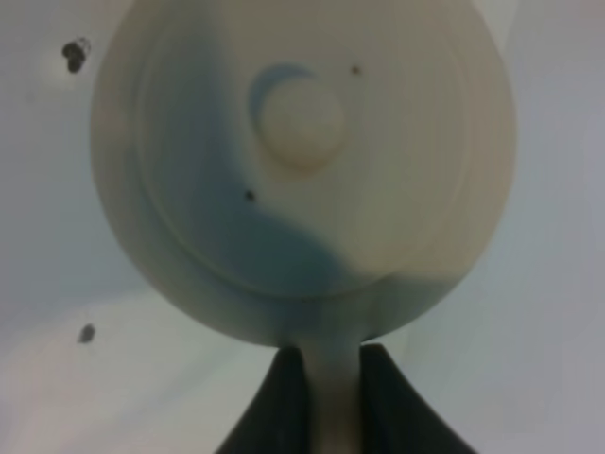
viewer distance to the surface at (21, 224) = 178 millimeters
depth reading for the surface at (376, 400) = 94 millimeters
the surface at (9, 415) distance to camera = 196 millimeters
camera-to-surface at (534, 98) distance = 280 millimeters
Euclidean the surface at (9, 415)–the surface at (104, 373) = 34 millimeters
